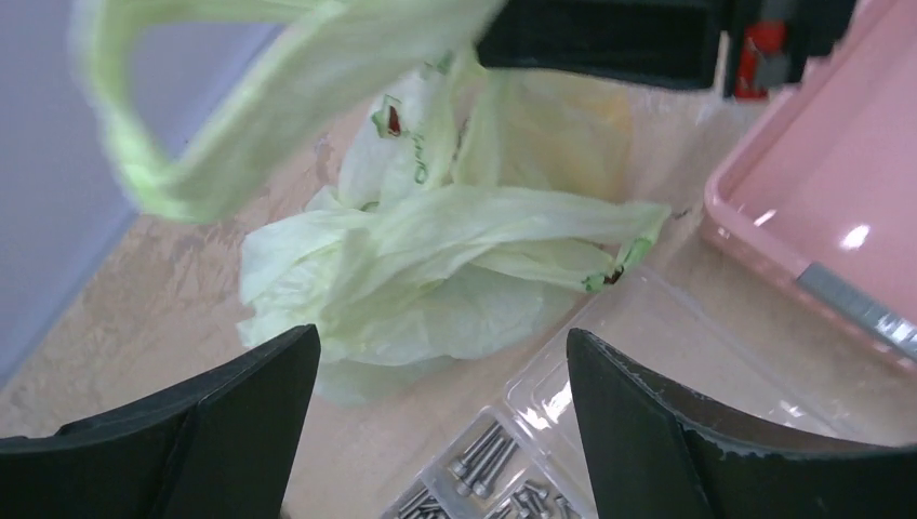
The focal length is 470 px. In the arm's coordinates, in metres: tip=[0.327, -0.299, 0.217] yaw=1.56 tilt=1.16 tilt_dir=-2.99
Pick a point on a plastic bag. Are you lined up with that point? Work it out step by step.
Plastic bag: pixel (437, 256)
Spot straight below the gripper: (551, 375)
Offset right in the image ≈ -0.019 m
Offset up in the image ≈ 0.042 m
Image right, in the arm's axes = (cos(yaw), sin(yaw)) = (cos(1.56), sin(1.56)) = (0.011, 1.000)
Image up, in the arm's axes = (-sin(yaw), cos(yaw)) = (-1.000, 0.011)
Move = offset right × image right + offset up × image up = -0.019 × (0.011, 1.000) + 0.042 × (-1.000, 0.011) = (-0.042, -0.019) m
New position = tip + move = (0.327, -0.299) + (-0.042, -0.019) = (0.285, -0.318) m
Length of the move = √((-0.042)² + (-0.019)²) = 0.046 m
Lined up (within 0.02 m)? 0.046 ≥ 0.02, so no
